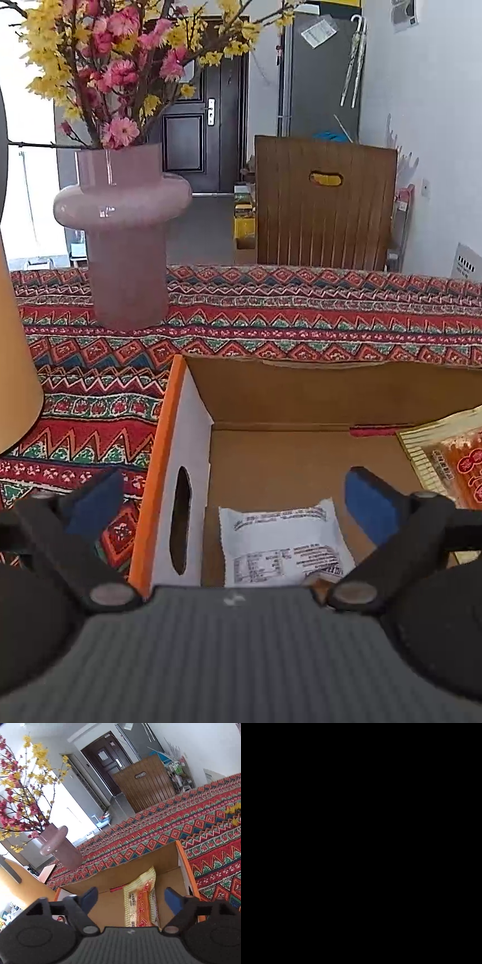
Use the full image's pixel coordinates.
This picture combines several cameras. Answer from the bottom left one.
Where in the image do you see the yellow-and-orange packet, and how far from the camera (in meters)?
[140,901], 0.234 meters

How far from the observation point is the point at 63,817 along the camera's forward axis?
2.875 meters

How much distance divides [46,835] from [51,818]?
2.832 m

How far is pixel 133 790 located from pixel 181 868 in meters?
0.924

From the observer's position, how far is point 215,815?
305 millimetres

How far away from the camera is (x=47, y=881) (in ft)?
2.097

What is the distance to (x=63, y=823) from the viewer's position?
9.710 feet

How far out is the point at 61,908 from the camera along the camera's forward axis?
0.252ft

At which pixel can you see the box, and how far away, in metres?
(182, 856), 0.194 metres

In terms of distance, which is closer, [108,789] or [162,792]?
[162,792]

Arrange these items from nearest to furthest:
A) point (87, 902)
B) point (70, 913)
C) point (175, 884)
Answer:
1. point (70, 913)
2. point (87, 902)
3. point (175, 884)

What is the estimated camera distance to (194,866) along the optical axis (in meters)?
0.246

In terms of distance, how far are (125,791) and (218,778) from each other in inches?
31.82

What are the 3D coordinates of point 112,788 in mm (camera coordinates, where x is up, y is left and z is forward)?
(1884, 313, 4512)

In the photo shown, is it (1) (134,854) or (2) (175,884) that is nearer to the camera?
(2) (175,884)

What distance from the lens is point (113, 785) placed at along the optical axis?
4.450m

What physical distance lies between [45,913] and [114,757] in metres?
4.843

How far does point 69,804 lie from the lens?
2.694 meters

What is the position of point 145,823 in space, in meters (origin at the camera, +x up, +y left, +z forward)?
(0.074, -0.089, 0.488)
